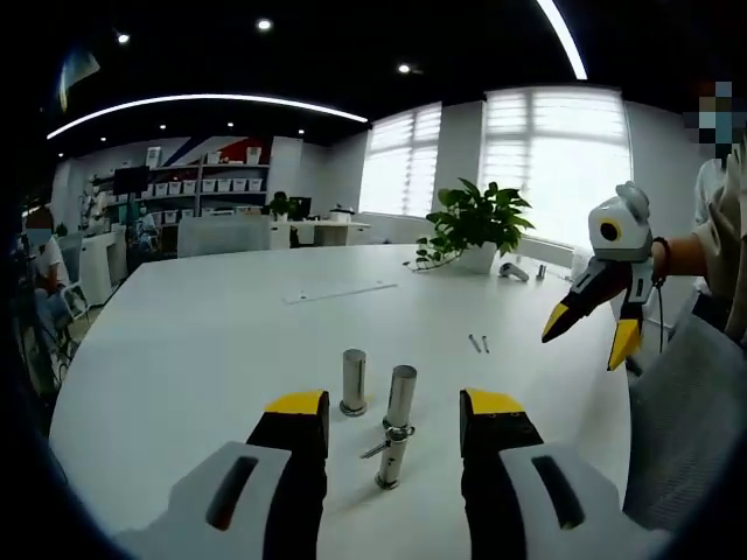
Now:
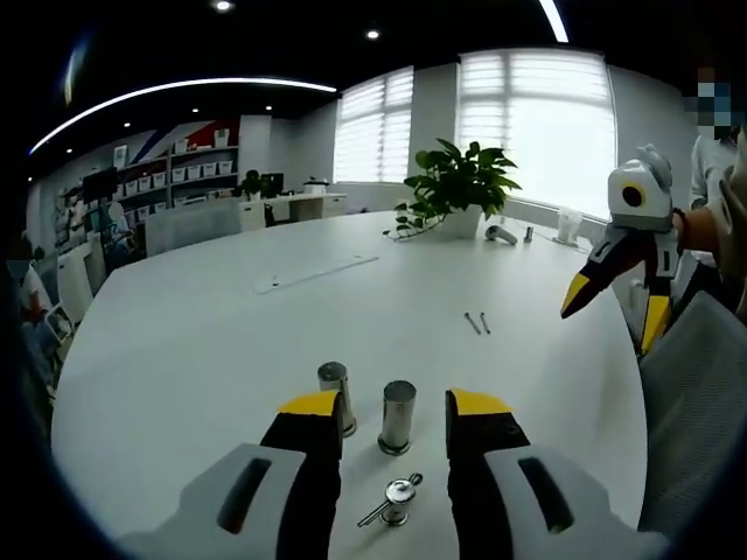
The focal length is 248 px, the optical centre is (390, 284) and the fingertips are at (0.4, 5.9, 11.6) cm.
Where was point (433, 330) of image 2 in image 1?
[440, 347]
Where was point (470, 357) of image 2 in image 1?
[469, 371]
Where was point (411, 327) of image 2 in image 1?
[421, 342]
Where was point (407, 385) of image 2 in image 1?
[410, 368]
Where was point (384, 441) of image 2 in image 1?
[388, 422]
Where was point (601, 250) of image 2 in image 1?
[582, 281]
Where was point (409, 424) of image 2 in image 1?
[408, 408]
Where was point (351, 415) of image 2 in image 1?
[363, 399]
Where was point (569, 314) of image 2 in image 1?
[550, 338]
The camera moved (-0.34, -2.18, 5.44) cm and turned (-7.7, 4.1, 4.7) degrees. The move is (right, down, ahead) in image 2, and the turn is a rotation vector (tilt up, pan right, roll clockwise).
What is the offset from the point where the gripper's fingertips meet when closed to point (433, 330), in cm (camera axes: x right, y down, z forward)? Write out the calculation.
Same point in image 1: (440, 347)
Lens distortion: small
With the camera's turn undone = (440, 347) rotated by (7.7, -4.1, -4.7) degrees = (424, 309)
Parallax in y = 309 - 330 = -21 px
Pixels from centre = 309 - 284 = 25 px
Depth = (focal length * move down - pixels from centre * move ahead) / parallax = (248 * (-2.18) - 25 * 5.44) / (-21) = (-540.64 - 136) / (-21) = -676.64 / (-21) = 32.2 cm
Right of the camera: about 5.7 cm
Down from the camera: about 6.1 cm
From the fingertips = (right, down, depth) - fingertips = (5.7, 6.1, 32.2) - (0.4, 5.9, 11.6) = (5.3, 0.2, 20.6) cm
Would closing now pinch that exact spot? no
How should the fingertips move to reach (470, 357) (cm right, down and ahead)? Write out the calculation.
Same point in image 1: (469, 371)
Lens distortion: small
With the camera's turn undone = (469, 371) rotated by (7.7, -4.1, -4.7) degrees = (453, 328)
Parallax in y = 328 - 357 = -29 px
Pixels from centre = 328 - 284 = 44 px
Depth = (focal length * move down - pixels from centre * move ahead) / parallax = (248 * (-2.18) - 44 * 5.44) / (-29) = (-540.64 - 239.36) / (-29) = -780 / (-29) = 26.9 cm
Right of the camera: about 9.4 cm
Down from the camera: about 8.5 cm
From the fingertips = (right, down, depth) - fingertips = (9.4, 8.5, 26.9) - (0.4, 5.9, 11.6) = (9.0, 2.6, 15.3) cm
Would closing now pinch that exact spot? no
